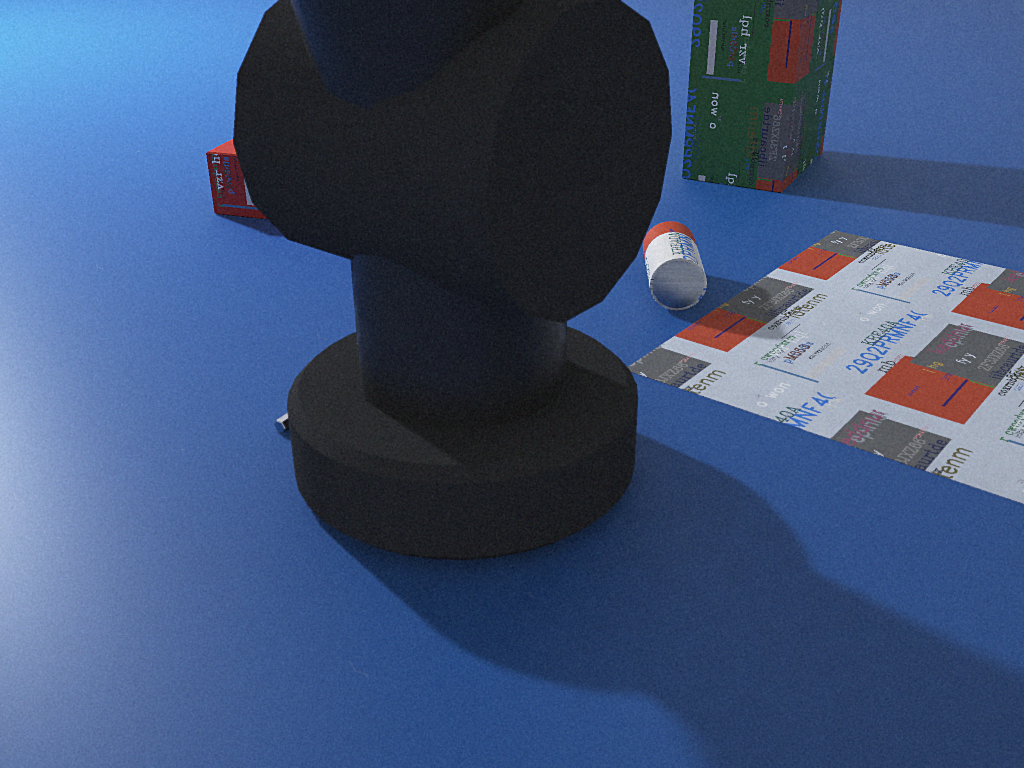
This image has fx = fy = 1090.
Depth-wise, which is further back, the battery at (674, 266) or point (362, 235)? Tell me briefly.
The battery at (674, 266), by depth.
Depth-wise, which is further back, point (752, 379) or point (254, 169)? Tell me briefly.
Point (752, 379), by depth.
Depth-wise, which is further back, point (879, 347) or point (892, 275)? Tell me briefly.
Point (892, 275), by depth.
